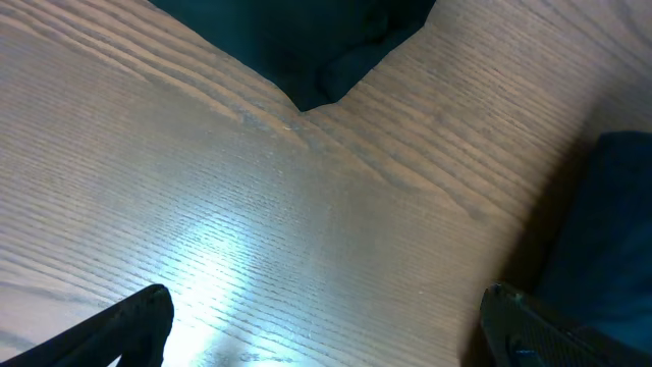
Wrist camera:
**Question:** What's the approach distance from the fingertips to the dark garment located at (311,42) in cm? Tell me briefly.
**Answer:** 18 centimetres or so.

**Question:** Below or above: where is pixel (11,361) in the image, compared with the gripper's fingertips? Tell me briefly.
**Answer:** In the image, pixel (11,361) is below the gripper's fingertips.

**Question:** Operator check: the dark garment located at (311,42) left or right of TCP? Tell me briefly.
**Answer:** Left, judging by the image.

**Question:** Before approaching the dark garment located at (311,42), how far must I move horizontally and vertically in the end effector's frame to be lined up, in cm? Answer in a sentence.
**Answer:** Go 1 centimetre to the left and 6 centimetres up.

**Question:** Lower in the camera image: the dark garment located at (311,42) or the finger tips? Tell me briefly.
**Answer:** In the camera image, the finger tips appear lower than the dark garment located at (311,42).

